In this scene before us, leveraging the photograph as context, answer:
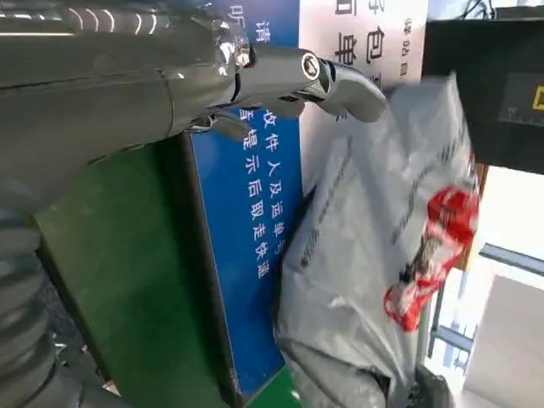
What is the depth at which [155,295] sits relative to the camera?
0.740ft

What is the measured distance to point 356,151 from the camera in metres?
0.259

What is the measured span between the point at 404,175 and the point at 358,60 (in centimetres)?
9.1

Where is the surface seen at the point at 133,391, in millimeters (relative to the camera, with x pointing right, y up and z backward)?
(-87, -118, -234)

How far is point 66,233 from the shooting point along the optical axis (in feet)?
0.583

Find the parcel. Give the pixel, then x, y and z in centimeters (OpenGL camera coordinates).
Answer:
(379, 255), at (7.6, -3.6, -25.3)

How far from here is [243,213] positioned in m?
0.218

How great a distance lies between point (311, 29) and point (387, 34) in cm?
9.6

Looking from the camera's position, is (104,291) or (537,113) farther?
(537,113)

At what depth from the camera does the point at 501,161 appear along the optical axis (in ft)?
1.065

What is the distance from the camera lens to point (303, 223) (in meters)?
0.256

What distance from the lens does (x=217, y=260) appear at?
0.698 ft

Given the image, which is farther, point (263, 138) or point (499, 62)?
point (499, 62)

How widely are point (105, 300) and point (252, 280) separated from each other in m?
0.086

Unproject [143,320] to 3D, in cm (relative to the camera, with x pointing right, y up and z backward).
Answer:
(-7.7, -7.1, -22.4)

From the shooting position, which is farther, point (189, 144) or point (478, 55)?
point (478, 55)

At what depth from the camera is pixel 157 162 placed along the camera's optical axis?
0.202 m

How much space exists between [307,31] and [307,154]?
0.076 metres
